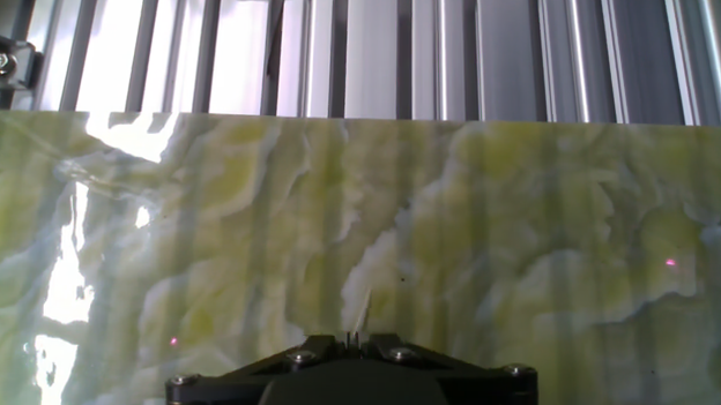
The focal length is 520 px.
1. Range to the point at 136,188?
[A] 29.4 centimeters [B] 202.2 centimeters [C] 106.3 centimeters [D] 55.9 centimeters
A
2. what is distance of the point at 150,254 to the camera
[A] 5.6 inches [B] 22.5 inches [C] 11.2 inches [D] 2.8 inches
C
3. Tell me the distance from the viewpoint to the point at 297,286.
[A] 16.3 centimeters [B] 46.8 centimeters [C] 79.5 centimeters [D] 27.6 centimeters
D
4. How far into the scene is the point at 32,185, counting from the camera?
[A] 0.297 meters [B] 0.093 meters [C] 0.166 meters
A
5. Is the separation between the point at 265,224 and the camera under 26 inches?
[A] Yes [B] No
A
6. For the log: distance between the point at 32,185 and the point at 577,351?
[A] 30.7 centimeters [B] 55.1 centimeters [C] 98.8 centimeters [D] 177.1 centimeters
A
